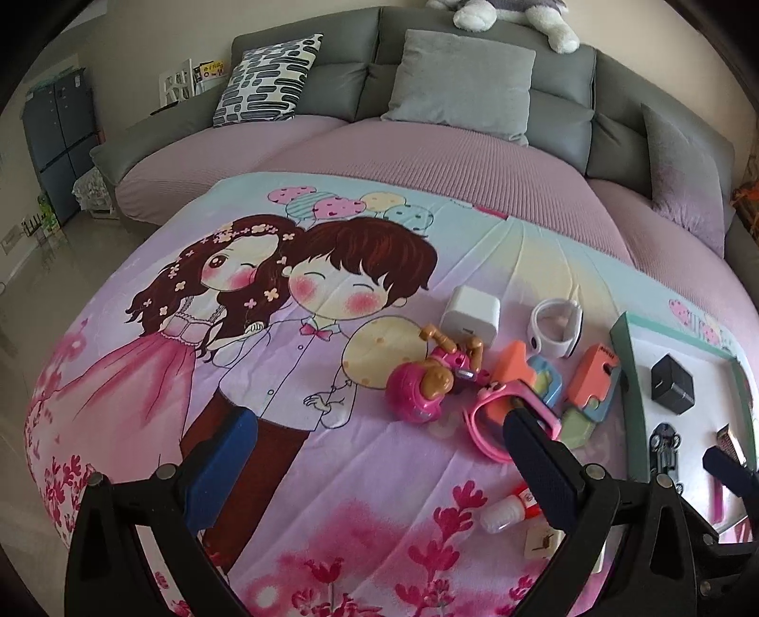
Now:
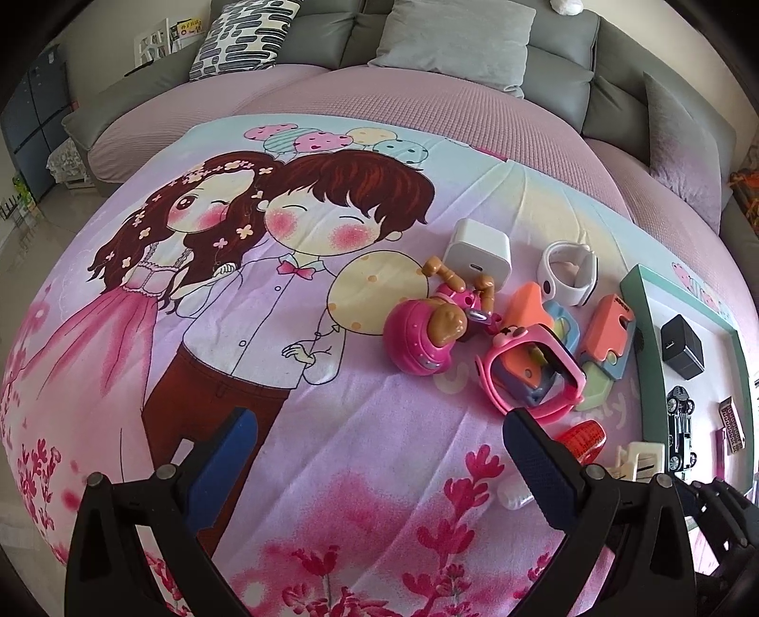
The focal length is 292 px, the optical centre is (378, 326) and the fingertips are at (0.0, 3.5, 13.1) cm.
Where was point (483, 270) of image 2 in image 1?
[473, 333]
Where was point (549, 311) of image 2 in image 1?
[532, 365]
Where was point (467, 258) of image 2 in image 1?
[460, 323]
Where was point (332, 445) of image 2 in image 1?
[342, 477]
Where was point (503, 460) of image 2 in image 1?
[487, 493]
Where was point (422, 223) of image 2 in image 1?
[424, 290]
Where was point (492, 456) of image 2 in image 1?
[476, 490]
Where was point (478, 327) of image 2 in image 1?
[466, 382]
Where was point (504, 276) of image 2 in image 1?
[492, 337]
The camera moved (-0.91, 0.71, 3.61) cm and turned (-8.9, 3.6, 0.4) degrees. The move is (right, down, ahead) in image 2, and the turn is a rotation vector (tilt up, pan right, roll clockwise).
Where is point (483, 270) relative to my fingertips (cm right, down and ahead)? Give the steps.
In image 1: (473, 333)
Lens distortion: too large to triangulate
Depth ≈ 17.1 cm
Right of the camera ≈ 6.6 cm
Down from the camera ≈ -3.5 cm
Offset = (right, down, depth) - fingertips = (6.6, -3.5, 17.1) - (0.0, 3.5, 13.1) = (6.6, -7.0, 4.0) cm
Is that point where the fingertips would close? no
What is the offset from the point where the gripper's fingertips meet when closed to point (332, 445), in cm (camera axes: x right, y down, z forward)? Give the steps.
In image 1: (342, 477)
Lens distortion: too large to triangulate
Depth ≈ 13.6 cm
Right of the camera ≈ -2.3 cm
Down from the camera ≈ 5.9 cm
Offset = (right, down, depth) - fingertips = (-2.3, 5.9, 13.6) - (0.0, 3.5, 13.1) = (-2.3, 2.4, 0.5) cm
Is that point where the fingertips would close? no
